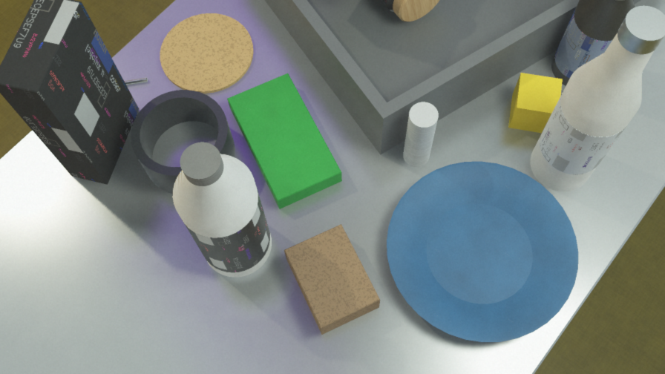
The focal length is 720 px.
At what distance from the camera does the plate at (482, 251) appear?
Approximately 68.0 cm.

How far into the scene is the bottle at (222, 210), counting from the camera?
Roughly 55.3 cm from the viewpoint.

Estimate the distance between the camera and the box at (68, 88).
60.6 cm from the camera.

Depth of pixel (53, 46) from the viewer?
The depth is 57.6 cm.

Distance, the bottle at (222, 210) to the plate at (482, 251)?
Approximately 26.4 cm.

